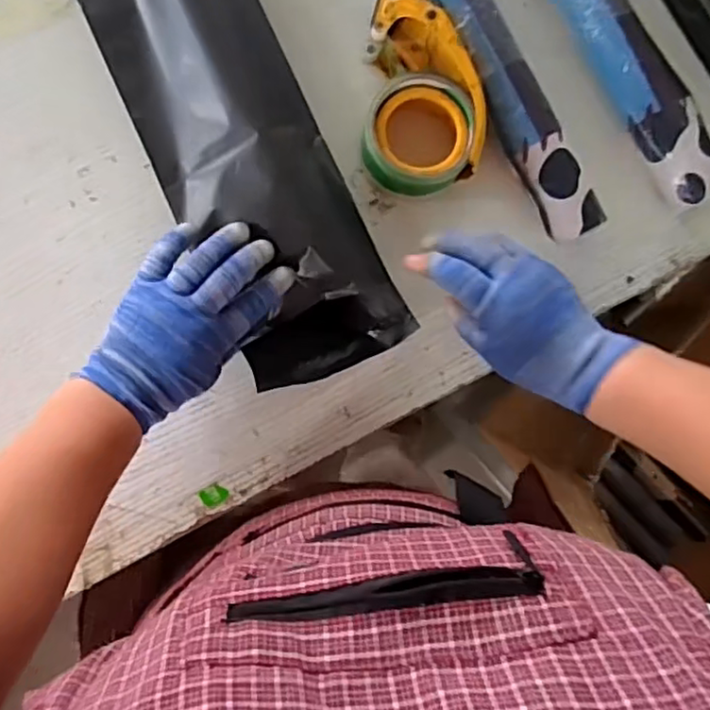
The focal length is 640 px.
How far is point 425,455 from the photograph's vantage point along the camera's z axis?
1370 mm

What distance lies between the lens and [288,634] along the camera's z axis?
255 millimetres

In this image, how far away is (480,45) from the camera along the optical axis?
49.7 cm

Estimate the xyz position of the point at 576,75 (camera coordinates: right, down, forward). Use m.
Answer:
(0.178, -0.230, 0.538)

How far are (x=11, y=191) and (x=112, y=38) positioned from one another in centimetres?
14.5

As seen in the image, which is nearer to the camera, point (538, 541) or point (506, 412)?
point (538, 541)

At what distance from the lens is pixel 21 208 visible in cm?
49.9

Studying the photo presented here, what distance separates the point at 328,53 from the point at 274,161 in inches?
4.64

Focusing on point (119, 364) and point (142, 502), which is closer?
point (119, 364)

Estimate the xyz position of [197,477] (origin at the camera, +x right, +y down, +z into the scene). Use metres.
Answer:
(-0.133, 0.101, 0.525)

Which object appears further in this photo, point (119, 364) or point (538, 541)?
point (119, 364)

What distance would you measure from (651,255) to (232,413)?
14.76 inches

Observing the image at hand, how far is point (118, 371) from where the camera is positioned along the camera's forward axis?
438 millimetres

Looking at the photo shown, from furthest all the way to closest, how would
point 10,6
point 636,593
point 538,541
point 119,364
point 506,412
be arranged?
1. point 506,412
2. point 10,6
3. point 119,364
4. point 538,541
5. point 636,593

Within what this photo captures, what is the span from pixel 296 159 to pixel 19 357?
0.28 meters

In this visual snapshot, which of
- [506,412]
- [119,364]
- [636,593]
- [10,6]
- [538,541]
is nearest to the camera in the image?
[636,593]

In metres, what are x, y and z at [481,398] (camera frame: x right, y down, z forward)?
(0.230, 0.081, 1.224)

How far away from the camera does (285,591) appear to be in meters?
0.28

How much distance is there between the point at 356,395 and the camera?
54.1 cm

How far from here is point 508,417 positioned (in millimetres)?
1126

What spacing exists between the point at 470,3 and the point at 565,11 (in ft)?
0.27

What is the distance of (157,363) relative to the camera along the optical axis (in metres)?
0.44

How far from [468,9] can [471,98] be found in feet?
0.23
